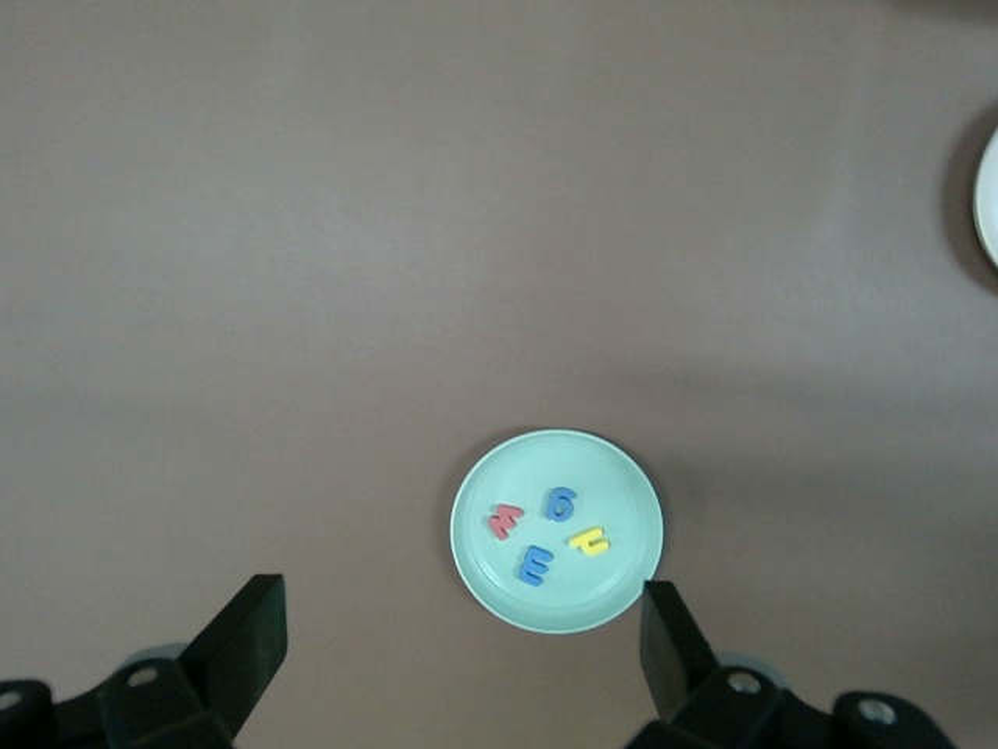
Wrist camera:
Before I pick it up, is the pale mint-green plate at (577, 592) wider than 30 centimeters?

No.

